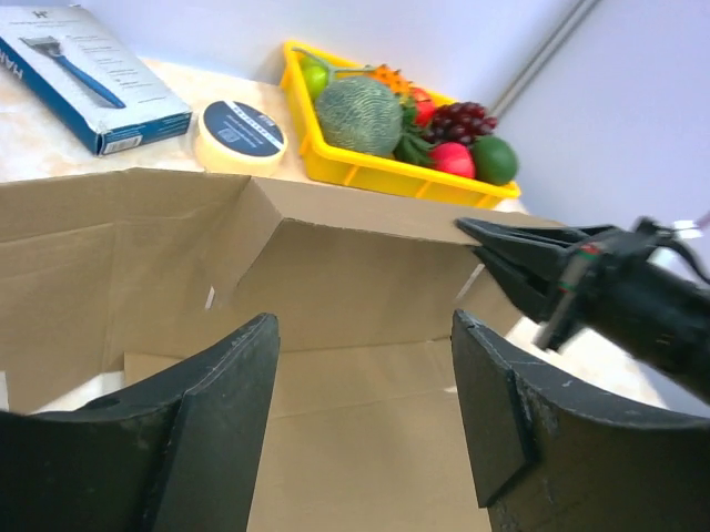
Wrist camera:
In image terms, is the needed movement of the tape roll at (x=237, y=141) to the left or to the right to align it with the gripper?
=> right
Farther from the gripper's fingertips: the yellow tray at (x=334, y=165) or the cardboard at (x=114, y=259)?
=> yellow tray
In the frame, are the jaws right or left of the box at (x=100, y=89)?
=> right
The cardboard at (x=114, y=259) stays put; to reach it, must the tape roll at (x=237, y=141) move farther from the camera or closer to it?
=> closer
